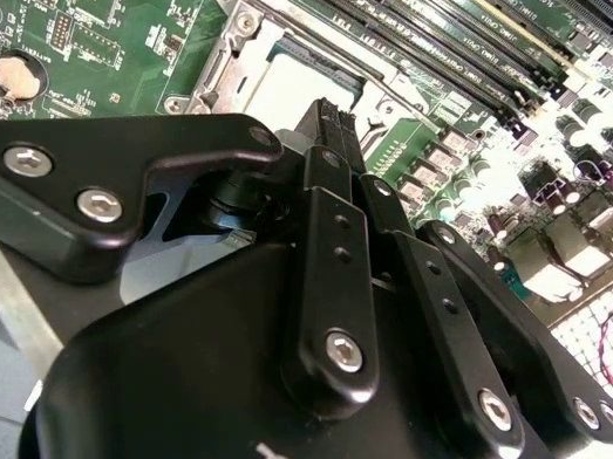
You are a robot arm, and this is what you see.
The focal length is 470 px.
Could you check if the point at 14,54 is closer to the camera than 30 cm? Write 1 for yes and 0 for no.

1

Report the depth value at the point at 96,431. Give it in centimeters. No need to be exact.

It's about 5 cm away.

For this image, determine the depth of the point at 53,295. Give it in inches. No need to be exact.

It's roughly 3 in from the lens.

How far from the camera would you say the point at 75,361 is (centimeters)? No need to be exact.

Estimated at 6 cm.

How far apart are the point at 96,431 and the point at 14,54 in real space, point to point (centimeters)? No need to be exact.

About 20 cm, straight-line.

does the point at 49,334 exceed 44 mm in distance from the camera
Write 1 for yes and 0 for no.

1

